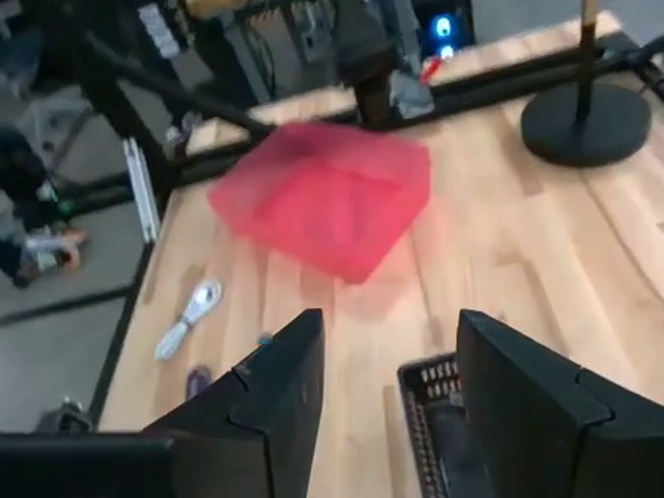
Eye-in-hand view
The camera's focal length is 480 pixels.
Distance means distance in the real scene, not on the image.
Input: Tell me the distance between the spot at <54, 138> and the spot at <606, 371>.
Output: Straight line: 149.5 in.
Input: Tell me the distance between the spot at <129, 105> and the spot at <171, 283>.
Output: Straight line: 10.6 in.
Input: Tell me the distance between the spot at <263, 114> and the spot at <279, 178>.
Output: Straight line: 8.2 in.
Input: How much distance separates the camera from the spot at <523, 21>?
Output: I'd estimate 103.9 in.
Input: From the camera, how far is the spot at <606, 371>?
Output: I'd say 16.2 in.
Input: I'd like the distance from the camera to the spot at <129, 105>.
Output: Looks like 28.0 in.
